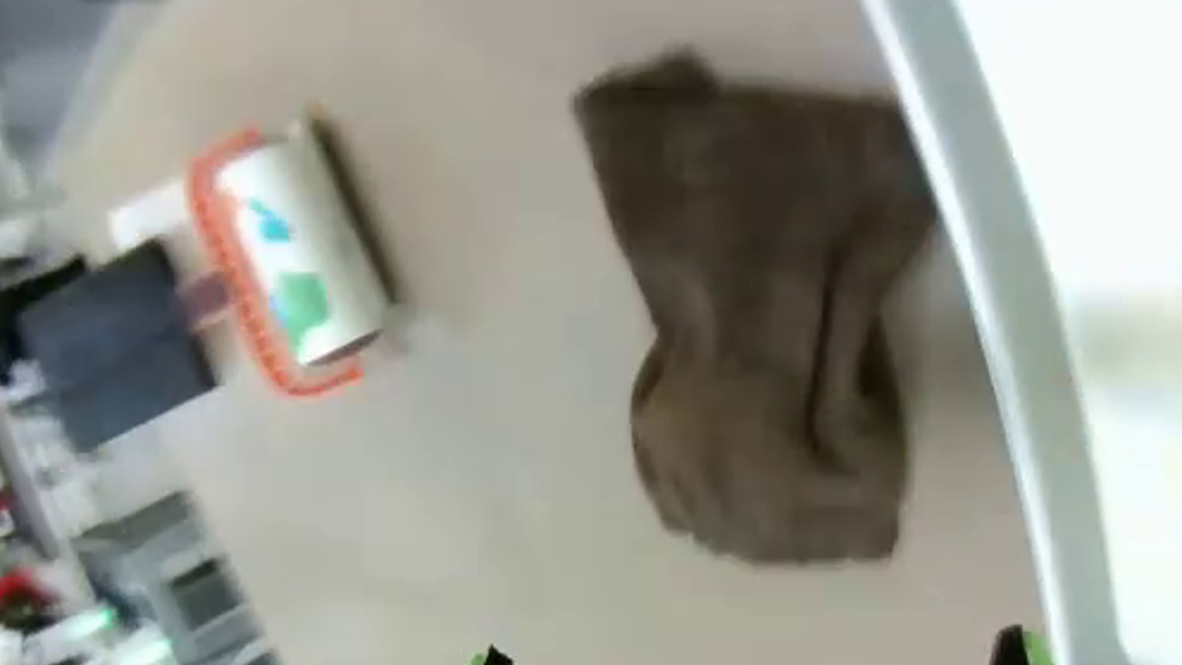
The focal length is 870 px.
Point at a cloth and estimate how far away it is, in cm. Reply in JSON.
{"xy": [773, 325], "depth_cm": 25.2}
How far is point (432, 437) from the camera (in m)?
0.45
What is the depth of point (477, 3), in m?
0.31
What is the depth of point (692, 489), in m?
0.29
